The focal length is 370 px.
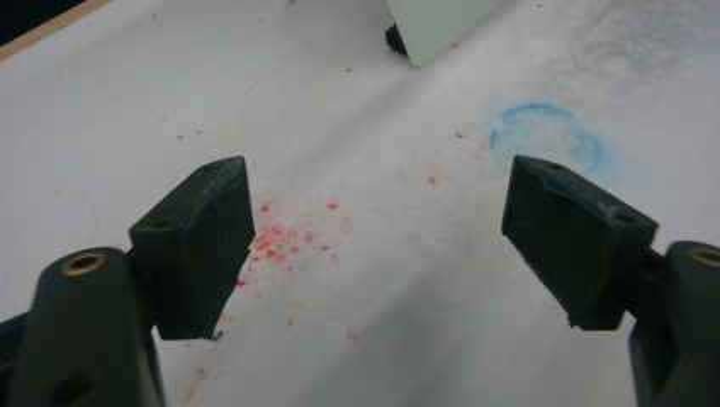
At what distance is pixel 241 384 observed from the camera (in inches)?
5.17

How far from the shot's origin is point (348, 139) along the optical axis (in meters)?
0.19

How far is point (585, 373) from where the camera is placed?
4.49 inches

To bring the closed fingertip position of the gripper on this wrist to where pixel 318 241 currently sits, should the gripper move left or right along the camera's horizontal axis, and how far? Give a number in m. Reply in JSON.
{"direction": "left", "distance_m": 0.023}

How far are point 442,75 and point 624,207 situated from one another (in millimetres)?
146

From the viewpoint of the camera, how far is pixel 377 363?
0.416 feet

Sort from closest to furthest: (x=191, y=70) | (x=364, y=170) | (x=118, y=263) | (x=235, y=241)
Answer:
(x=118, y=263)
(x=235, y=241)
(x=364, y=170)
(x=191, y=70)

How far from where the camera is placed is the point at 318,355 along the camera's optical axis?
0.434 feet

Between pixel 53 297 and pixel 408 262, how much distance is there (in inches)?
4.34

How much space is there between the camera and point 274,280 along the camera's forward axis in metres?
0.15

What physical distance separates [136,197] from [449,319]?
6.61 inches

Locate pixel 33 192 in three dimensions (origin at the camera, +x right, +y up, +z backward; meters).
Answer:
(-0.188, 0.007, -0.211)

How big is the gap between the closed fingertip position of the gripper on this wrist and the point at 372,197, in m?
0.06

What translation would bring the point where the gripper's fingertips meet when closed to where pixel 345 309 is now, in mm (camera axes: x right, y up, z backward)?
(-10, -45, -32)

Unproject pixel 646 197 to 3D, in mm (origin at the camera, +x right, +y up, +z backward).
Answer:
(111, 2, -142)

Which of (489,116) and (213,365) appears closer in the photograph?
(213,365)

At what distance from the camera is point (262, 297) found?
14.9 cm

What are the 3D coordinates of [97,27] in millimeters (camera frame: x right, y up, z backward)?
(-227, 153, -316)

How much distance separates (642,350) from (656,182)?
0.11m

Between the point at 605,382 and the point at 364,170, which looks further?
the point at 364,170

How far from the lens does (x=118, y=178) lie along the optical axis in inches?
8.03

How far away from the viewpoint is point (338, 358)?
0.427ft

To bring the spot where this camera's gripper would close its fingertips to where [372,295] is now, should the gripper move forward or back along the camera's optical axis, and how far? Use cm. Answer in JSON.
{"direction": "forward", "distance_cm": 3.3}

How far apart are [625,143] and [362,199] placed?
0.12m

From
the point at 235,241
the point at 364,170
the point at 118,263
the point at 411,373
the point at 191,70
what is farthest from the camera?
the point at 191,70

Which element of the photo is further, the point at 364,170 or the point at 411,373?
the point at 364,170

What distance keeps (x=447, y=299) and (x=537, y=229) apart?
5.1 cm
